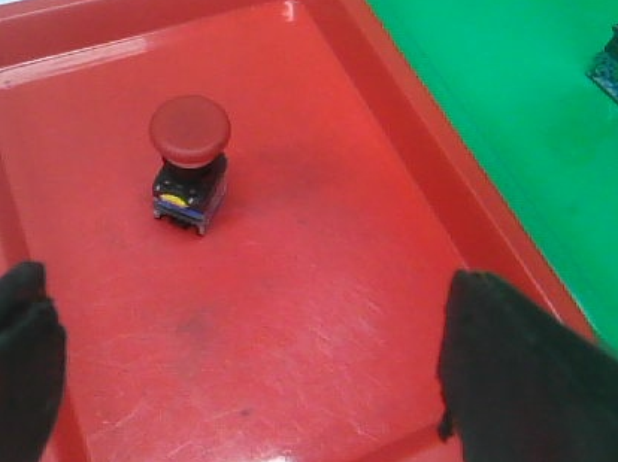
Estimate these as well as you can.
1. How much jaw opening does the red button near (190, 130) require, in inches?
about 1.4in
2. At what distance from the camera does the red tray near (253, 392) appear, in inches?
about 13.7in
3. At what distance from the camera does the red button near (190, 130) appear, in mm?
about 340mm
